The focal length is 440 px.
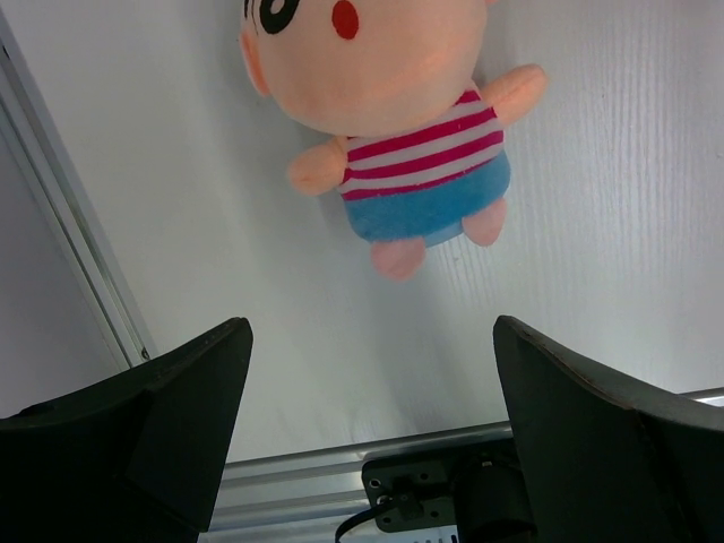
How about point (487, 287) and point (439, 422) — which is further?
point (439, 422)

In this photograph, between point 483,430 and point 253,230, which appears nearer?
point 253,230

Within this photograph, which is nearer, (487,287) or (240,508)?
(487,287)

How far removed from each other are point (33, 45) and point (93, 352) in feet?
0.744

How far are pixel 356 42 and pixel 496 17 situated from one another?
4.55 inches

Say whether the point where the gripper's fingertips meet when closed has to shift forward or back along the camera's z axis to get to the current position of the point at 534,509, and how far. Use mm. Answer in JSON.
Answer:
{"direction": "back", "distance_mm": 36}

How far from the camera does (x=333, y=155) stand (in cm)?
21.8

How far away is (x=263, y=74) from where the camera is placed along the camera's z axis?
203mm

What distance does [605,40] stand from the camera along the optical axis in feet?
0.802

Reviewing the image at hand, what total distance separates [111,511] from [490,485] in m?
0.295

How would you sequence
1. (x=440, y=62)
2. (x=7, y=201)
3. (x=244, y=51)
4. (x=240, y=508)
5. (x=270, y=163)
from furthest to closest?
1. (x=240, y=508)
2. (x=7, y=201)
3. (x=270, y=163)
4. (x=244, y=51)
5. (x=440, y=62)

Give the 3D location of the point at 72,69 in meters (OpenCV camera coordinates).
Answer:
(-0.184, -0.126, 0.272)

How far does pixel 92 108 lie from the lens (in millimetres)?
279

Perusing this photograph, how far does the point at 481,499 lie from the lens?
0.305 m

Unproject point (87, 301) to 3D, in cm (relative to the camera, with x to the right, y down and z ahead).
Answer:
(-22.1, 2.3, 34.5)

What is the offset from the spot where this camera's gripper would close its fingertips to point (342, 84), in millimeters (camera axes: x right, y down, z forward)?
(-12, -98, 35)

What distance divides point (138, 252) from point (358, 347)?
17.0 centimetres

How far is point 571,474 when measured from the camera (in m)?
0.090

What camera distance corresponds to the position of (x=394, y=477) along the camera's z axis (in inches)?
13.94

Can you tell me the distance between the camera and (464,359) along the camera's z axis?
0.319 m

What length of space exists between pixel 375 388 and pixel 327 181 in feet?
0.577

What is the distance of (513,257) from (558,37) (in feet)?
0.428

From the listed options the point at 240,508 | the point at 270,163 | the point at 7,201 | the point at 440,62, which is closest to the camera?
the point at 440,62

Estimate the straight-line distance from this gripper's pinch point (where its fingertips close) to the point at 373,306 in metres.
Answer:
0.161

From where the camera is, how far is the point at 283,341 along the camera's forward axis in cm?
32.6

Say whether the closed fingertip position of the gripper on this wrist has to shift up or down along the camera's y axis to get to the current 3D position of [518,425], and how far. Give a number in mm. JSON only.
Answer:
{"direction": "down", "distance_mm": 24}

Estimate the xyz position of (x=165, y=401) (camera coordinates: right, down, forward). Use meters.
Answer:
(-0.042, 0.027, 0.090)
